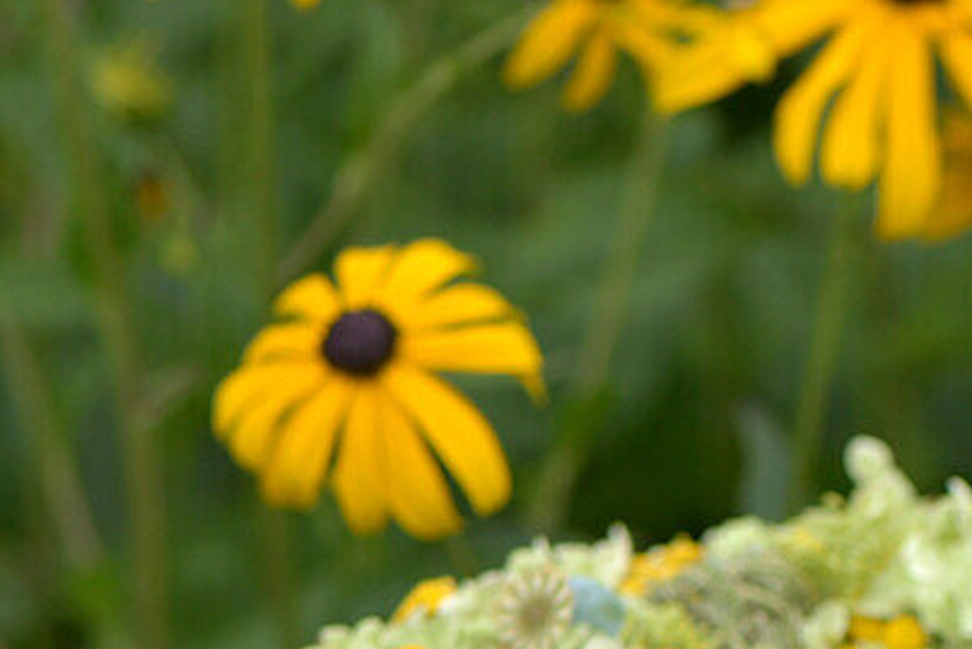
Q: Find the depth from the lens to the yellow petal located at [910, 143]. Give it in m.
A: Roughly 1.038 m from the viewpoint.
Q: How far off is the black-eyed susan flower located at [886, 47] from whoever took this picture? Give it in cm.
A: It's about 103.5 cm away.
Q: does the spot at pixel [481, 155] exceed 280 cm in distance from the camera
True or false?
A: False.
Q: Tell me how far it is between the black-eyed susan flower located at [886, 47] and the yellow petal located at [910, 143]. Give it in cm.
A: Best guess: 2.3 cm.
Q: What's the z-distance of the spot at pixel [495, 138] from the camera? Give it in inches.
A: 55.0 in.
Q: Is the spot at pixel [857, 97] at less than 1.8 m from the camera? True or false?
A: True.
